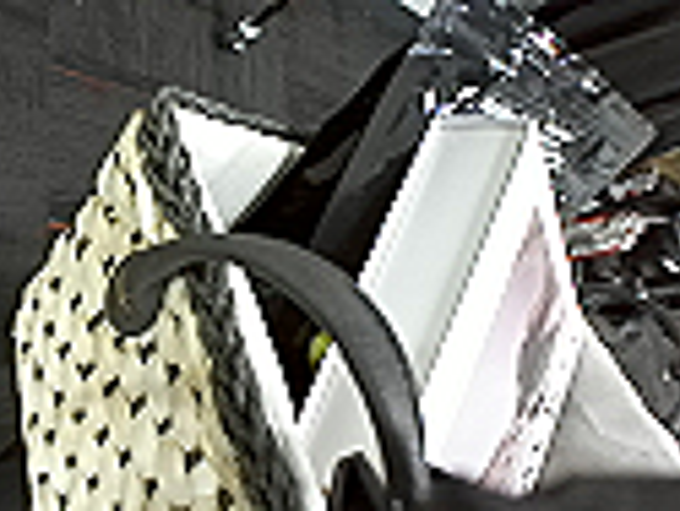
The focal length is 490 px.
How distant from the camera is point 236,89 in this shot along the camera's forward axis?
1.28 m

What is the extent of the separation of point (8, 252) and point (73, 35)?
487 mm

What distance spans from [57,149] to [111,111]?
157 millimetres

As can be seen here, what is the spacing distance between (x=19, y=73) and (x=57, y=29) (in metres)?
0.14

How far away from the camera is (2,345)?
0.73 meters

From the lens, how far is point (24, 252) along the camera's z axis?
0.79 m

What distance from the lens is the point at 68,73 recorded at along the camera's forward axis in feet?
3.06

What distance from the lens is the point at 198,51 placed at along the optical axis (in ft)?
3.95

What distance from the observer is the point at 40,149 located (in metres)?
0.85

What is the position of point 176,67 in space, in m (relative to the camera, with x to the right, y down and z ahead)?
(-0.391, -0.449, 1.140)

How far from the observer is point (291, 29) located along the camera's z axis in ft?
5.00

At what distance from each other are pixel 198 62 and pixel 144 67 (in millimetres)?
165

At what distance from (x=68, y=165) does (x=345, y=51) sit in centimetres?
113.7

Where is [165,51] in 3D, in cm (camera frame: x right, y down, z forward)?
(-41.2, -48.3, 112.5)

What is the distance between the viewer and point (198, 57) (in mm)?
1199

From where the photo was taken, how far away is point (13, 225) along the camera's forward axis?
788 mm

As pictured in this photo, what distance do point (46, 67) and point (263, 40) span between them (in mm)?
665

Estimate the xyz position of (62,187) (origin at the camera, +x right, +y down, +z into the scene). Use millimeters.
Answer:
(-523, -129, 871)
